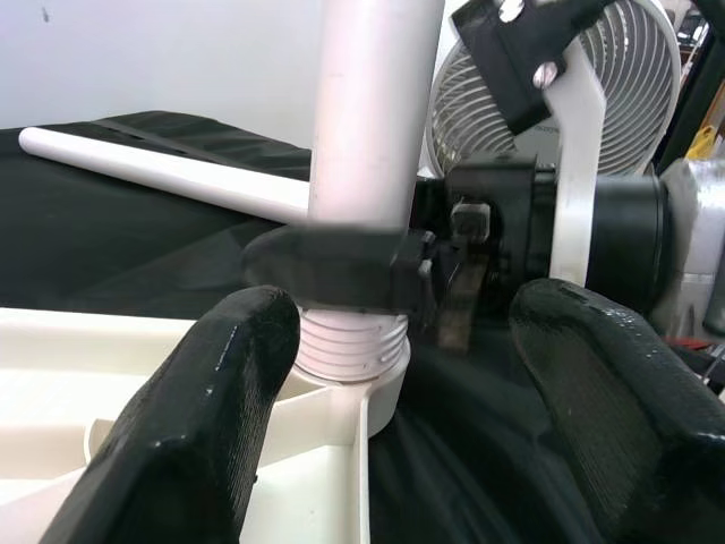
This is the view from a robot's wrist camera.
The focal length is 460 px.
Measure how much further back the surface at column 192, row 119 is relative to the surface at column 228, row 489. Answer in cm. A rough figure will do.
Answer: The surface at column 192, row 119 is 43 centimetres farther back.
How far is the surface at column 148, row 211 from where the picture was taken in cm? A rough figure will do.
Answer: Roughly 32 centimetres from the viewpoint.
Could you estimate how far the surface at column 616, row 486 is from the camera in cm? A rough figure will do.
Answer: Somewhere near 6 centimetres.
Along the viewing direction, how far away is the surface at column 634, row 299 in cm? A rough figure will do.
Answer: That's 13 centimetres.
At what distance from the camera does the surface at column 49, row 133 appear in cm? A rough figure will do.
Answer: The depth is 36 centimetres.
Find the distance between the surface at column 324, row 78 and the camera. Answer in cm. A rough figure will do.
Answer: I'd say 14 centimetres.
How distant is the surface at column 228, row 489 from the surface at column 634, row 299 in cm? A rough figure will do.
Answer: About 12 centimetres, straight-line.
